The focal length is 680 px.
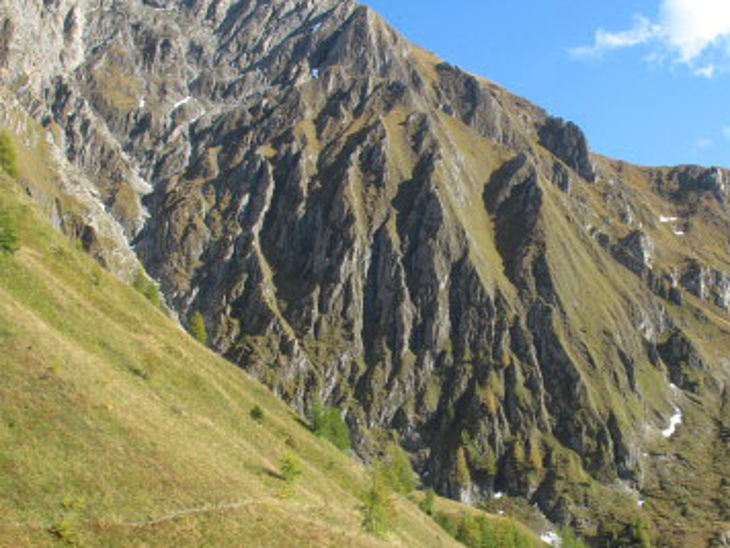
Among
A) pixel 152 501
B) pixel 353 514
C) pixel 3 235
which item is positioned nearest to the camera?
pixel 152 501

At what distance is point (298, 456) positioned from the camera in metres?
49.7

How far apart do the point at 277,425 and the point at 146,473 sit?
29.6 metres

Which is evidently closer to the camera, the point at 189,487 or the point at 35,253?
the point at 189,487

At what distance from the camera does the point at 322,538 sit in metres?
30.7

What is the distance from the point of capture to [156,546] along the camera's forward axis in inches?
993

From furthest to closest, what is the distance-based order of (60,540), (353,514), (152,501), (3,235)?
(3,235), (353,514), (152,501), (60,540)

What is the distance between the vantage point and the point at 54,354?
3520 cm

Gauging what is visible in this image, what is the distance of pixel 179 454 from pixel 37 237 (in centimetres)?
2982

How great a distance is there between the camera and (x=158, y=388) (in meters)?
43.6

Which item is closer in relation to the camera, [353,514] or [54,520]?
[54,520]

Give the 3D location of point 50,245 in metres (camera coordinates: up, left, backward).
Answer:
(1.81, 23.45, -55.99)

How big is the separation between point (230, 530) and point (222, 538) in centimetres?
81

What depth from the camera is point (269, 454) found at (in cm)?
4380

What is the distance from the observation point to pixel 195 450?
34991mm

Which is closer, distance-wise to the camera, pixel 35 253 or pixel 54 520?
pixel 54 520

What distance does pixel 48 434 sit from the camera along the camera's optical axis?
28686mm

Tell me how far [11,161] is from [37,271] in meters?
26.3

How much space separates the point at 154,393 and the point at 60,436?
13.1 metres

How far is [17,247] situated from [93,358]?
11.8 m

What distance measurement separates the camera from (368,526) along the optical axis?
35.1m

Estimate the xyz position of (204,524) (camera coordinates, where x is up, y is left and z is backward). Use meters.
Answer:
(-10.13, 6.36, -27.58)

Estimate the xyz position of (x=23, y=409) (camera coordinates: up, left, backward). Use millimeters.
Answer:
(-5655, 13627, -29338)
